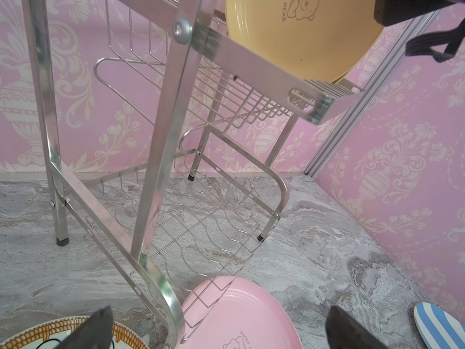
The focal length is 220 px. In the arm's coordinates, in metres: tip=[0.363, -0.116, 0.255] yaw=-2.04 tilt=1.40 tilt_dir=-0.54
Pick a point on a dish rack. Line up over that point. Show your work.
Dish rack: pixel (174, 213)
Where the gripper would land: below the image
Offset right in the image ~ -0.004 m
Offset up in the image ~ 0.312 m
Image right, in the arm's axes = (cos(yaw), sin(yaw)) = (cos(-2.04), sin(-2.04)) = (-0.452, -0.892)
Image up, in the arm's axes = (-sin(yaw), cos(yaw)) = (0.892, -0.452)
Move = offset right * image right + offset up * image up = -0.004 * (-0.452, -0.892) + 0.312 * (0.892, -0.452) = (0.280, -0.137) m
New position = tip + move = (0.363, -0.116) + (0.280, -0.137) = (0.643, -0.253) m
Length of the move = sqrt(0.280**2 + (-0.137)**2) = 0.312 m
Lined up before the move (within 0.02 m)? 0.312 >= 0.02, so no
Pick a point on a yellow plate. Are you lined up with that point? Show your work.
Yellow plate: pixel (314, 37)
Where the gripper would land: below the image
Offset right in the image ~ 0.094 m
Offset up in the image ~ 0.295 m
Image right, in the arm's axes = (cos(yaw), sin(yaw)) = (cos(-2.04), sin(-2.04)) = (-0.452, -0.892)
Image up, in the arm's axes = (-sin(yaw), cos(yaw)) = (0.892, -0.452)
Move = offset right * image right + offset up * image up = 0.094 * (-0.452, -0.892) + 0.295 * (0.892, -0.452) = (0.221, -0.217) m
New position = tip + move = (0.363, -0.116) + (0.221, -0.217) = (0.584, -0.333) m
Length of the move = sqrt(0.221**2 + (-0.217)**2) = 0.310 m
Lined up (within 0.02 m)? 0.310 >= 0.02, so no
